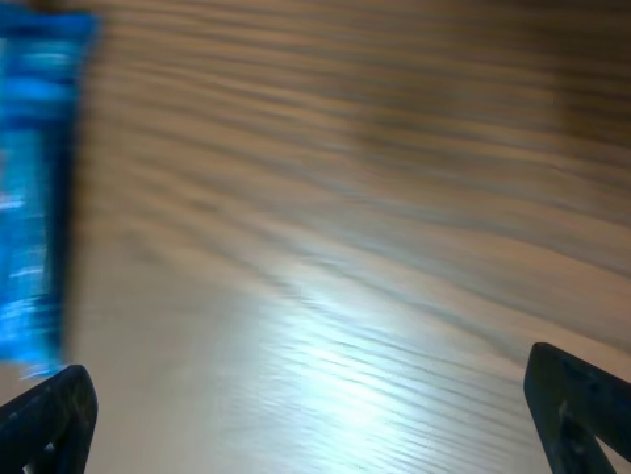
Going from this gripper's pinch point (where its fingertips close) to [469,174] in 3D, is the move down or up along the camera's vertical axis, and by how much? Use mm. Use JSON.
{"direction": "up", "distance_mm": 57}

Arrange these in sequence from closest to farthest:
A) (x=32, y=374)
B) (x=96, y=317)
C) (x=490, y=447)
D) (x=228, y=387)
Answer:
(x=490, y=447)
(x=228, y=387)
(x=96, y=317)
(x=32, y=374)

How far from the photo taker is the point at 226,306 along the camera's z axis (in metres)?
0.202

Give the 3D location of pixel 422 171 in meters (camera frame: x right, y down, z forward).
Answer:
(0.040, -0.024, 0.162)

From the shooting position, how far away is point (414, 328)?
0.571ft

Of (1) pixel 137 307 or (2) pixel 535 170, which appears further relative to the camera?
(1) pixel 137 307

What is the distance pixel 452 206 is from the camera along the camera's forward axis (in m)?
0.160

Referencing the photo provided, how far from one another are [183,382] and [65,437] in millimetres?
143

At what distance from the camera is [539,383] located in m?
0.091

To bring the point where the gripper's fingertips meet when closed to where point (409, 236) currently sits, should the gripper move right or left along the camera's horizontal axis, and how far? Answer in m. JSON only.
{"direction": "right", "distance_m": 0.041}

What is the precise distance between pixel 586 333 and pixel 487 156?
0.072 m

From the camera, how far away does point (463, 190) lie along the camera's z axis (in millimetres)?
158

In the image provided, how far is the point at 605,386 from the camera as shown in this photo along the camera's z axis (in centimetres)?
7.5

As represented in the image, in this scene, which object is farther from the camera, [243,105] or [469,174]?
[243,105]

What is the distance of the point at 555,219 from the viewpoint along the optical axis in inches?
5.92

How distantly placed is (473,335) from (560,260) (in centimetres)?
4.1

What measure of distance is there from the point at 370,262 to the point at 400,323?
28 mm

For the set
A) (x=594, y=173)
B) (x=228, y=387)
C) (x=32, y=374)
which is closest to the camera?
(x=594, y=173)

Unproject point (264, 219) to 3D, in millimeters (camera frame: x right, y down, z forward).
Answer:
(-22, -8, 187)

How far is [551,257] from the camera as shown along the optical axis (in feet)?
0.502

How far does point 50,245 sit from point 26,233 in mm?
12

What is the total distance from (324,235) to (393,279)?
0.111 feet

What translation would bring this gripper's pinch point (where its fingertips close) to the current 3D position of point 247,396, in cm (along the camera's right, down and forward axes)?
(-2.9, 4.4, 11.3)

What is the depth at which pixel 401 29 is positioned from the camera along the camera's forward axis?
0.508ft

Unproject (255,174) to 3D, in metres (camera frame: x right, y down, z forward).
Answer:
(-0.026, -0.027, 0.184)

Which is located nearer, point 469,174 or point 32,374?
point 469,174

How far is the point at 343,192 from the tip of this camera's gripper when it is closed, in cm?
9.5
